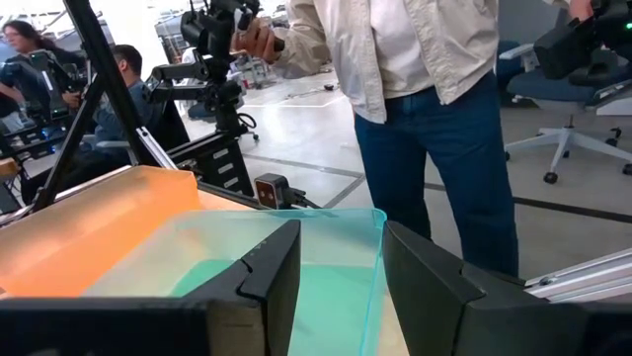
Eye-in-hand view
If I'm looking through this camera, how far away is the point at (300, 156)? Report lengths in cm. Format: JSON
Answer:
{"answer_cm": 319}
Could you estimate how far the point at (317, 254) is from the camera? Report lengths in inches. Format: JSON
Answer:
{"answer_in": 14}
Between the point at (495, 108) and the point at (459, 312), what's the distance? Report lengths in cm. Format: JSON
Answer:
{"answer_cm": 73}
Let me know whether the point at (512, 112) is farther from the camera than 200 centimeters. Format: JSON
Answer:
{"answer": true}
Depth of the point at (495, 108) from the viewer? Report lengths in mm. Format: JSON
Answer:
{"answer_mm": 680}
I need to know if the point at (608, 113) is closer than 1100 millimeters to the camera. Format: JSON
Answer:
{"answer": false}
